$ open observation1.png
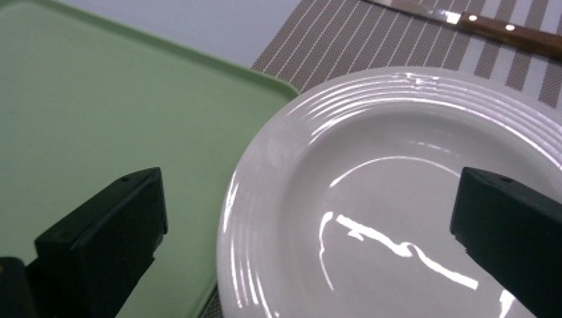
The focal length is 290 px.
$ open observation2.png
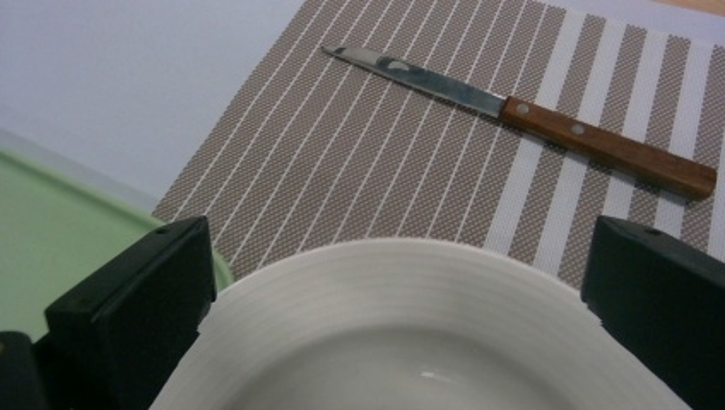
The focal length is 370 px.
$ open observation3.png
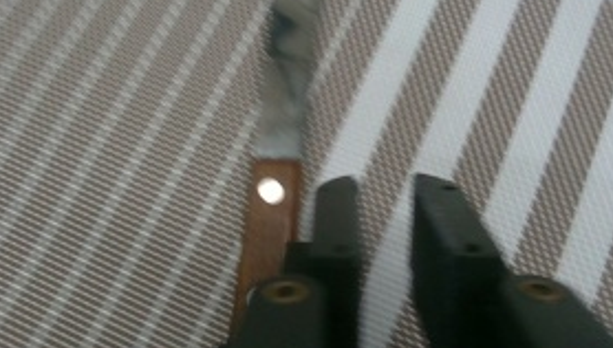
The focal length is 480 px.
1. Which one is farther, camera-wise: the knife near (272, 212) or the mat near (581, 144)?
the mat
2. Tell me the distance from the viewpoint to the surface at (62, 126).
about 14.6 cm
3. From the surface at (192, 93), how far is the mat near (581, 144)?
about 11.1 cm
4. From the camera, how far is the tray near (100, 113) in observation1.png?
about 23.9 cm
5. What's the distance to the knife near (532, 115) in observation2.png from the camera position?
about 18.3 cm
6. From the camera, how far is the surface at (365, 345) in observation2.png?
about 13.5 cm
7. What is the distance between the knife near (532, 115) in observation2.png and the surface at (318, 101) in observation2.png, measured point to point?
about 11.1 cm
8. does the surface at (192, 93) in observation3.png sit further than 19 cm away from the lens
nope
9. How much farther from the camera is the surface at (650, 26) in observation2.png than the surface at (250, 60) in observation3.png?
6.9 cm
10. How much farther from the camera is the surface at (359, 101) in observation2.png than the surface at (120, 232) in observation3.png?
6.9 cm
